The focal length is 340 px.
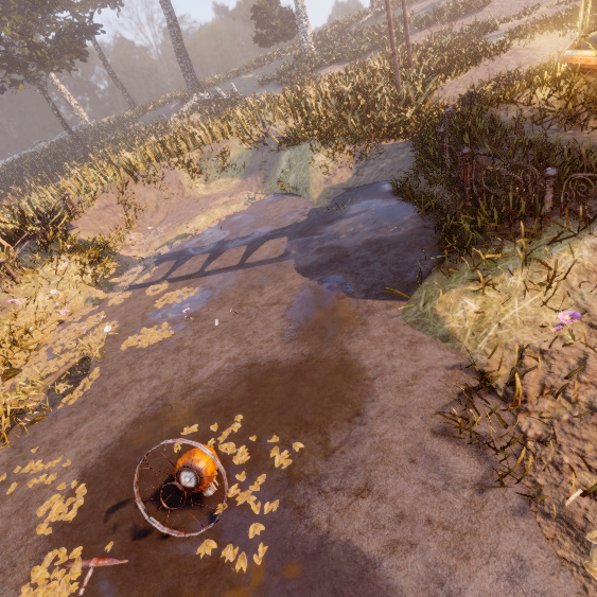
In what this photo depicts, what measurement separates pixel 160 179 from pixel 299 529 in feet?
52.7

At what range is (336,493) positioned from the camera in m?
3.39

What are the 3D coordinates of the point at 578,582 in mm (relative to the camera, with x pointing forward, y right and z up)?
(2309, 2010, -2035)

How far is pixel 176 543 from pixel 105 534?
3.26ft

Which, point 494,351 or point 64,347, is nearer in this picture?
point 494,351

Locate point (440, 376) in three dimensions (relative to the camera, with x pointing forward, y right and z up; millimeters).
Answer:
(4074, 1753, -962)

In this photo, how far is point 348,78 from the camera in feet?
55.3

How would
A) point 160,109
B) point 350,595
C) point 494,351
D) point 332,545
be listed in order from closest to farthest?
1. point 350,595
2. point 332,545
3. point 494,351
4. point 160,109

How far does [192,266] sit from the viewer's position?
971 centimetres

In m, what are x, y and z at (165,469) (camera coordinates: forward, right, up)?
(4.35, -1.67, -2.17)

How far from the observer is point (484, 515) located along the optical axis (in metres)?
2.82

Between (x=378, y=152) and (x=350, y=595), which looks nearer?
(x=350, y=595)

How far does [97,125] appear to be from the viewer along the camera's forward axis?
154 ft

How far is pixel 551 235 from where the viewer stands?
4.47 m

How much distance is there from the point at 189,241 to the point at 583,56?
450 inches

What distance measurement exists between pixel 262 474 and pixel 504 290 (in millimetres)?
3827

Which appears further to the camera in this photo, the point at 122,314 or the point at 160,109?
the point at 160,109

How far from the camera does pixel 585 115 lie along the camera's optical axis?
6.75 m

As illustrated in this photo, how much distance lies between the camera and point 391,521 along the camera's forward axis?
9.92ft

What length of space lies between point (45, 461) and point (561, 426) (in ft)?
22.1

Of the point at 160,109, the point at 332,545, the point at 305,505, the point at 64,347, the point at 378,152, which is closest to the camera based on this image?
the point at 332,545

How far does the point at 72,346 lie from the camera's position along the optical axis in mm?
8067

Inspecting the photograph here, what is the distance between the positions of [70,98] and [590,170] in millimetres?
62630
